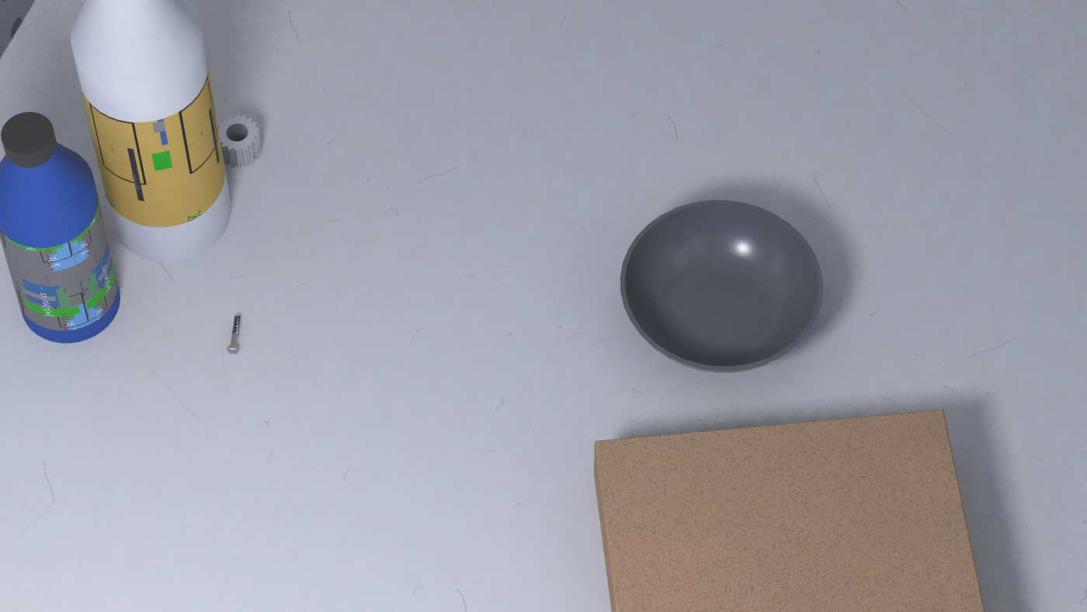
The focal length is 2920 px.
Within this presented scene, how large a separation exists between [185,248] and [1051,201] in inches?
21.62

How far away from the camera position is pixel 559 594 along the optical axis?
170.8cm

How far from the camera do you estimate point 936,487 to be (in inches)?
66.91

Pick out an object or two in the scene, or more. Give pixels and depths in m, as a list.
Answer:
- bottle (54, 234): 1.702 m
- gear (240, 140): 1.859 m

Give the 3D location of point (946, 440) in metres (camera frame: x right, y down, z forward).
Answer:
(0.237, 0.079, 1.716)

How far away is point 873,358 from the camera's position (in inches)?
70.65

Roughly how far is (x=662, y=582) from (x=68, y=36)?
57.2 cm

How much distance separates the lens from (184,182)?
5.796 ft

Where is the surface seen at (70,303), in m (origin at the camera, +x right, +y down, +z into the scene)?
(-0.286, -0.002, 1.764)

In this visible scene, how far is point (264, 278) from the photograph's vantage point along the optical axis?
5.992 ft

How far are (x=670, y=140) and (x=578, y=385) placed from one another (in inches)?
7.60

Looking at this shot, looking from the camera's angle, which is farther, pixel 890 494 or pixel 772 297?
pixel 772 297

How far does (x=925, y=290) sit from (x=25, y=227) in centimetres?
55.5

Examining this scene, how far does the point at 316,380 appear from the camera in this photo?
178.6 centimetres

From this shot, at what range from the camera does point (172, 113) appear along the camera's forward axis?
1.708 meters

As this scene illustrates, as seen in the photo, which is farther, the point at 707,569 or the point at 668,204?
the point at 668,204

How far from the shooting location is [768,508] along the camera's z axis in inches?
66.63

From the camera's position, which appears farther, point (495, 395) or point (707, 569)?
point (495, 395)
